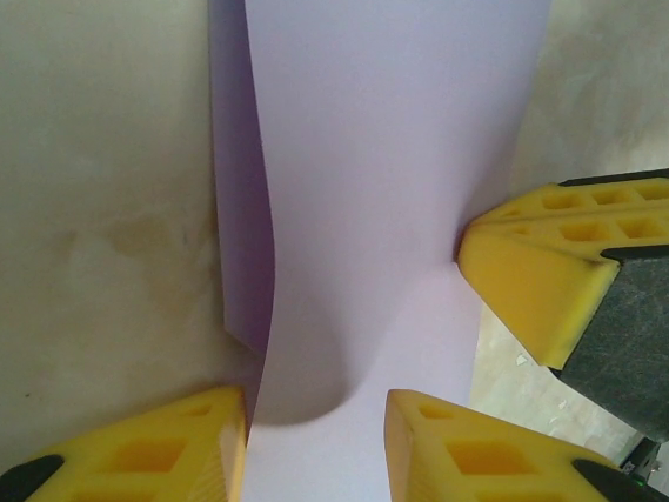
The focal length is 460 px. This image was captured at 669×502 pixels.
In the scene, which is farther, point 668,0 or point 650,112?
point 650,112

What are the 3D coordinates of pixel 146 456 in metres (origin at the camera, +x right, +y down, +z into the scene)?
(-0.030, 0.033, 0.072)

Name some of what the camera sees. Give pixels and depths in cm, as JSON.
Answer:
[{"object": "paper", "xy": [390, 133], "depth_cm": 10.6}]

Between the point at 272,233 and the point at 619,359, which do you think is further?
the point at 619,359

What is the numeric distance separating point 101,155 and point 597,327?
0.110 metres

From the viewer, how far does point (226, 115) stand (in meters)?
0.078

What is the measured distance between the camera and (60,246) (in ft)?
0.219

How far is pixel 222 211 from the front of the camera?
0.083 meters

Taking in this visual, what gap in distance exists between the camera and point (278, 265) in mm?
95

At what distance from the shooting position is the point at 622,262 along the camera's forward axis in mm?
103

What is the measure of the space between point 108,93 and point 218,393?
2.16 inches

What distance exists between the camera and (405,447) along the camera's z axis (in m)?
0.078

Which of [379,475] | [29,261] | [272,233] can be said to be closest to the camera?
[29,261]

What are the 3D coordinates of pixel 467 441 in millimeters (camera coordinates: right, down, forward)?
(20, 29, 73)

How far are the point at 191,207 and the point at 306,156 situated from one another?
2.6 centimetres

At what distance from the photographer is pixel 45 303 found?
6.7 centimetres

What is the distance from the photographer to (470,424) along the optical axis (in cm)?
7.6
